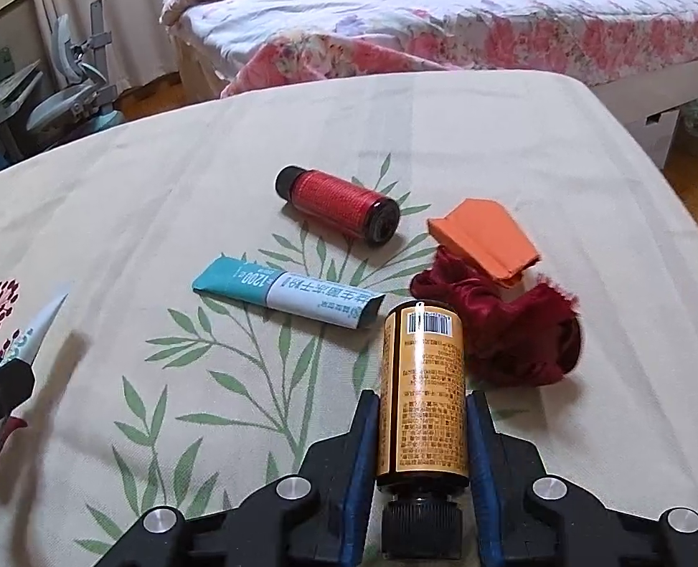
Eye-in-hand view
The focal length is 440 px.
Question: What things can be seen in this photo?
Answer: A bottle, a teal and white packet, a red cylinder with dark ends, a folded orange item, a dark red cloth item, a leaf-print tablecloth and a floral bed cover are in view.

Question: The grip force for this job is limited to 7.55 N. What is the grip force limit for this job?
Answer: The grip force limit is 7.55 N.

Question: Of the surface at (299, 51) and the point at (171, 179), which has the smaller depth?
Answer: point at (171, 179)

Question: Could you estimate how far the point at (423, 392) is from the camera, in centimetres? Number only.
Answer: 10.9

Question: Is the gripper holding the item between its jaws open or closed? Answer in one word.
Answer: Closed

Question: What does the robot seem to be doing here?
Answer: Picking up or placing a small bottle.

